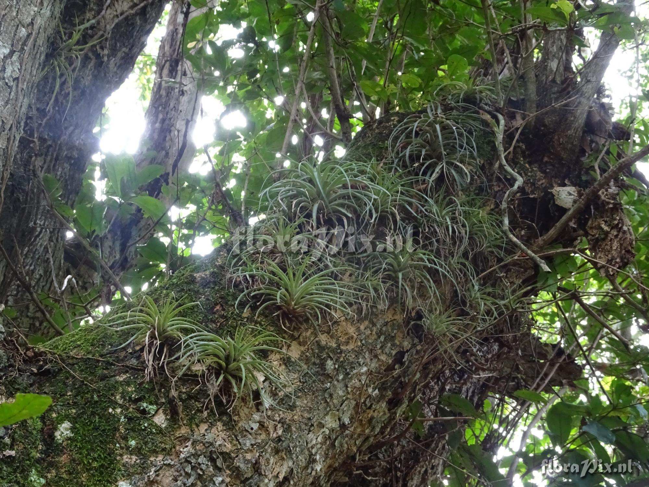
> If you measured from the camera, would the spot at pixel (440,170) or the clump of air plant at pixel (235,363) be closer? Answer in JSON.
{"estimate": "clump of air plant at pixel (235,363)"}
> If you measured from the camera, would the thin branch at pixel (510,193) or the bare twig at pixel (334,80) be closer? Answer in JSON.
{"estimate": "thin branch"}
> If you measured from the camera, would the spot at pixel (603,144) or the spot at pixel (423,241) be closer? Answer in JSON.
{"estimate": "spot at pixel (423,241)"}
